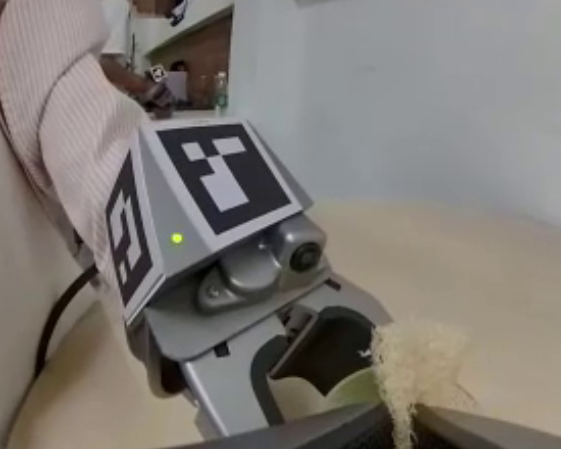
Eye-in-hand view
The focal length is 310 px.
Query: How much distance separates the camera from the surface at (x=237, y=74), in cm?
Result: 156.2 centimetres
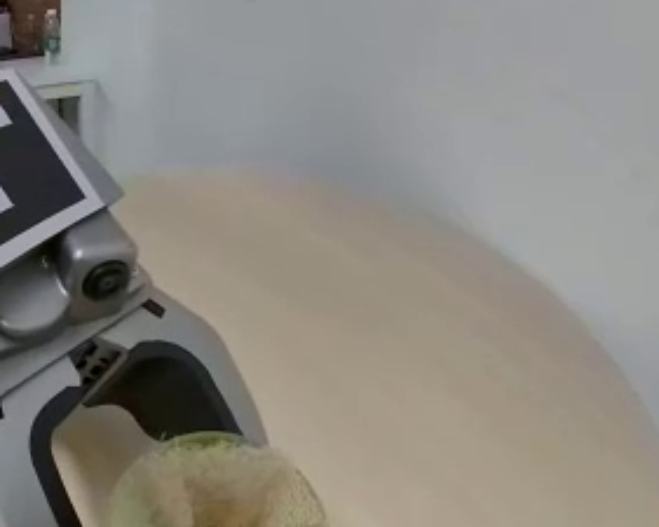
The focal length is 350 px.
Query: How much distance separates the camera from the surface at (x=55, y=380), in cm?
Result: 8.9 centimetres
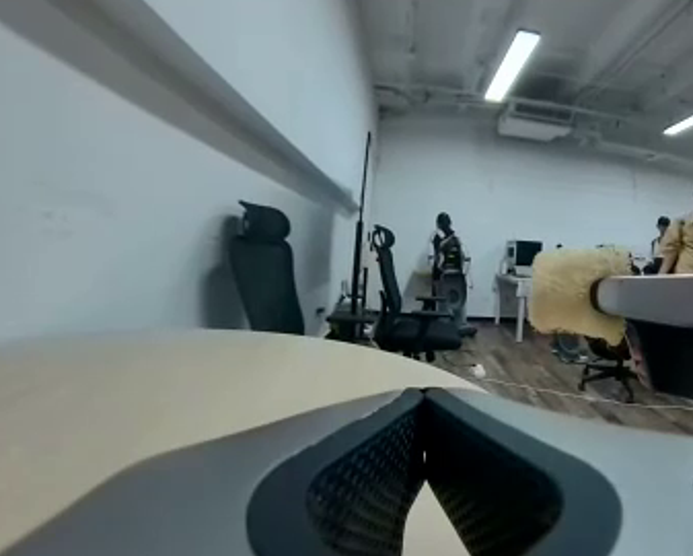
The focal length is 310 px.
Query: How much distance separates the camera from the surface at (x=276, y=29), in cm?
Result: 107.0 centimetres
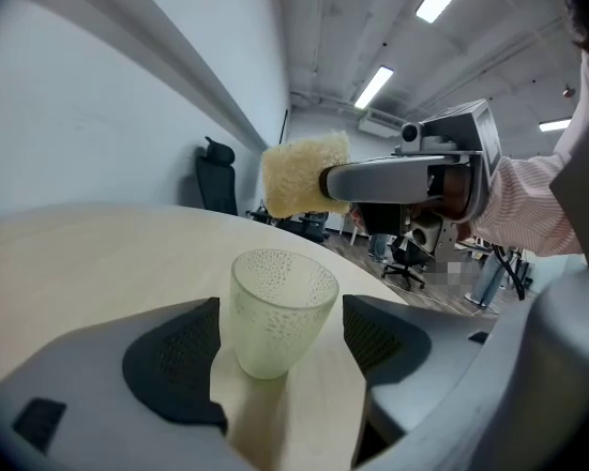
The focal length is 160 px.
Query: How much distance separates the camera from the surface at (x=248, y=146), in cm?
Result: 186.6 centimetres
